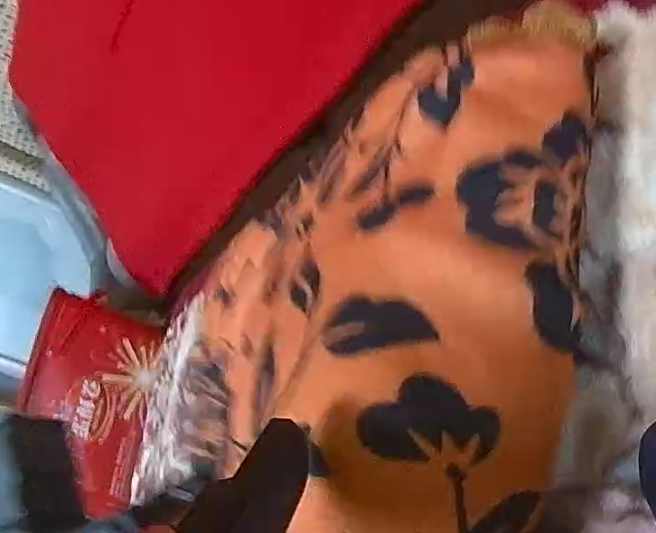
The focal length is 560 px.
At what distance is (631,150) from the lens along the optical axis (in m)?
0.18

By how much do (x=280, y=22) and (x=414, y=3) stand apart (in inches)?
4.94

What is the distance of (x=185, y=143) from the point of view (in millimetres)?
589

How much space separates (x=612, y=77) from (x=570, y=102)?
0.06m

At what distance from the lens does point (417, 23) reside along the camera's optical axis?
13.19 inches

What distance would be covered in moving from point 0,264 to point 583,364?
5.027ft

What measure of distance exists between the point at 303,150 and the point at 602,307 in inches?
13.85

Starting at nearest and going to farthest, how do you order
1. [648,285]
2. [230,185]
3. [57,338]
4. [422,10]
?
[648,285] < [422,10] < [230,185] < [57,338]

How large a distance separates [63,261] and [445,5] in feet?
4.55

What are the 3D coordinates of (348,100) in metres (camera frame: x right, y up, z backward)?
(0.012, 0.125, -0.414)

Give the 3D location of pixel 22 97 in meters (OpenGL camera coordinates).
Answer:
(-0.581, 0.300, -0.886)

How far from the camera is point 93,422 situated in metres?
0.74

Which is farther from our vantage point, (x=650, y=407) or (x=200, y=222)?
(x=200, y=222)

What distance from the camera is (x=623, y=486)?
13.8 cm

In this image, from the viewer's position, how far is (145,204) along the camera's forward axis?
738 mm

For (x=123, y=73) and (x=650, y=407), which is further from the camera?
(x=123, y=73)

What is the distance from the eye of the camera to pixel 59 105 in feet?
2.56

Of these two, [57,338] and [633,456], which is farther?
[57,338]

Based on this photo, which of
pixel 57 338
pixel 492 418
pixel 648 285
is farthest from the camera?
pixel 57 338

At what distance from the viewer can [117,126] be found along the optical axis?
67.8 centimetres

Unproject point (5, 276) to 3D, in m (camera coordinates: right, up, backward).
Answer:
(-0.892, -0.024, -1.342)

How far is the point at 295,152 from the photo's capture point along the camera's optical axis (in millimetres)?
490

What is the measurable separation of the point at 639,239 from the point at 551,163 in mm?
43
